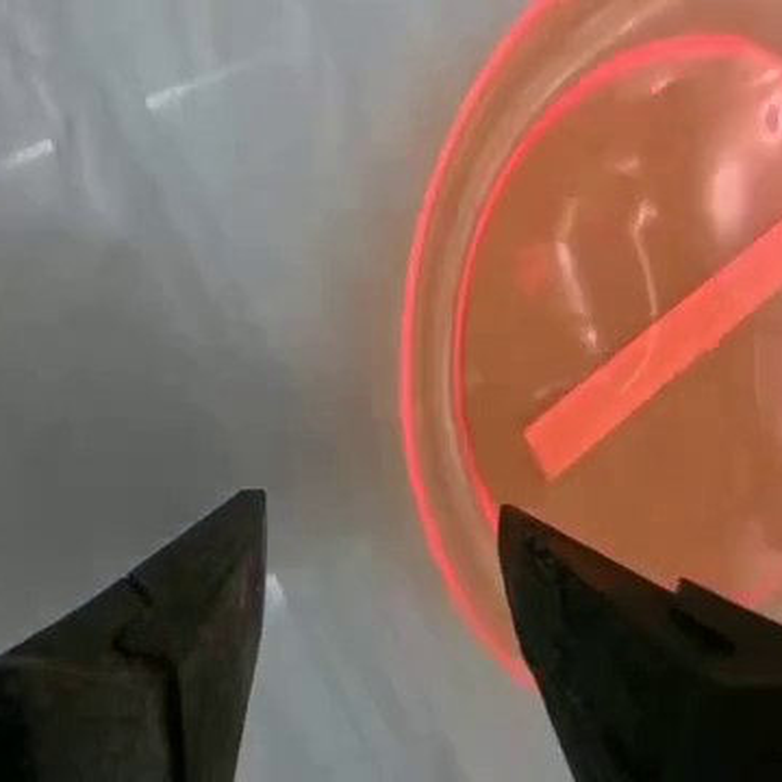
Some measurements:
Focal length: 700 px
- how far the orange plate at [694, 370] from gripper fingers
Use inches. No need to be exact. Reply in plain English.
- Measured from the fingertips, the orange plate at [694, 370] is 4 inches away.
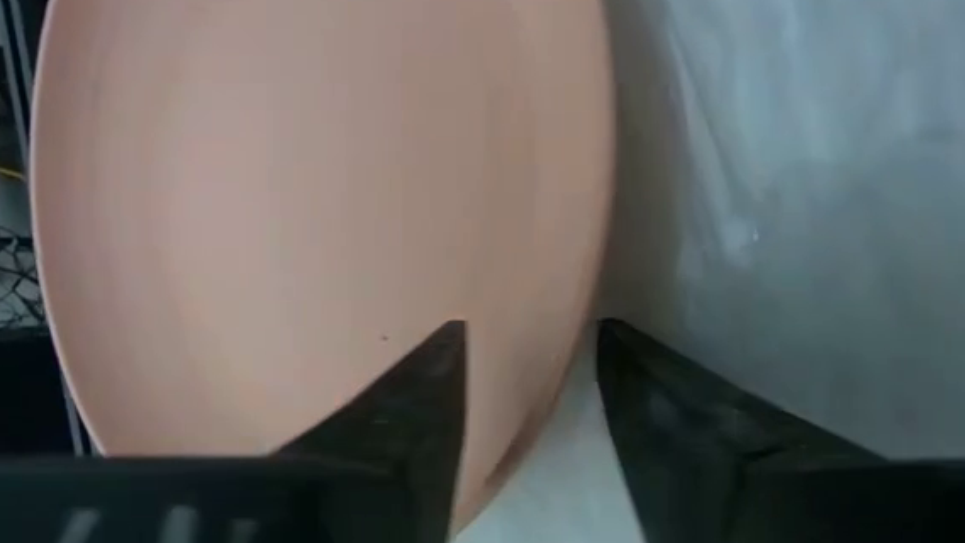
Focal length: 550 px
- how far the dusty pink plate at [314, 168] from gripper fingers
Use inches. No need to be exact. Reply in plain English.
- Measured from the fingertips, the dusty pink plate at [314, 168] is 3 inches away.
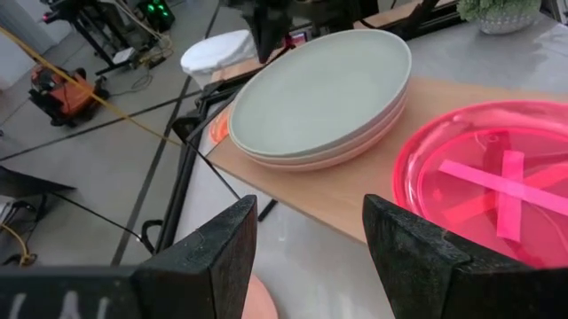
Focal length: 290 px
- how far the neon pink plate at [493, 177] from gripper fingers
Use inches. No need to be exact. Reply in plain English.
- Measured from the fingertips, the neon pink plate at [493, 177] is 7 inches away.
